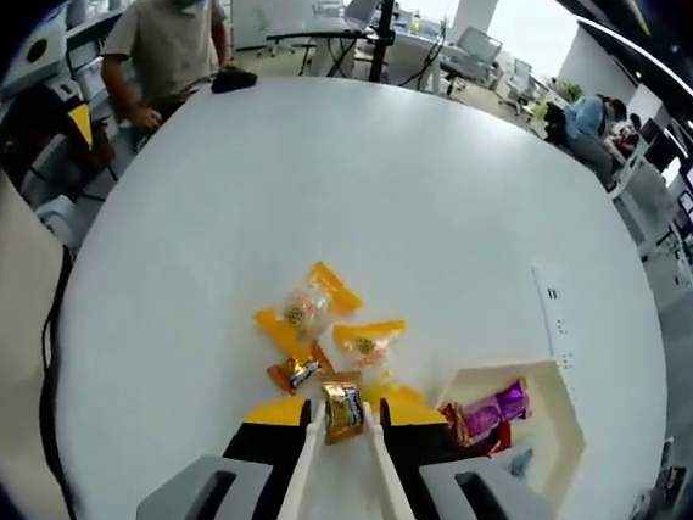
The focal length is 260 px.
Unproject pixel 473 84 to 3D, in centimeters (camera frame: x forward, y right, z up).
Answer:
(305.8, 200.2, 285.1)

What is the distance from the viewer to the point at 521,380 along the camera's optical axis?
0.17 meters

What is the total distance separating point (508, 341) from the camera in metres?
0.20

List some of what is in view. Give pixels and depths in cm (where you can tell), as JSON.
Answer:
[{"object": "small wrapped snack", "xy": [342, 411], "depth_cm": 11.1}, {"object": "cream container", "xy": [557, 431]}]

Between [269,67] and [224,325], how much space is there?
325.5 cm

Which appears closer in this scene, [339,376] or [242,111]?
[339,376]

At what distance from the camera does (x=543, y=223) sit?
0.30 metres

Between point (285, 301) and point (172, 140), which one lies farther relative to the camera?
point (172, 140)

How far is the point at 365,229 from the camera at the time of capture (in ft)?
0.81

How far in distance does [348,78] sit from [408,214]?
277.4 cm

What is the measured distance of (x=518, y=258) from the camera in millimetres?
258

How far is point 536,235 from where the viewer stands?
286mm

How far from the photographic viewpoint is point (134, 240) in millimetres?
212

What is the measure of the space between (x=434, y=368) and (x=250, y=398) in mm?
144

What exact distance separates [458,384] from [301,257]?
16.5 cm

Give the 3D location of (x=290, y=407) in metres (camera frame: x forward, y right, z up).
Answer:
(0.089, -0.023, -0.059)

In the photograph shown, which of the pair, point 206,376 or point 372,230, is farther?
point 372,230

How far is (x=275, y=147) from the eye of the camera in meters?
0.30
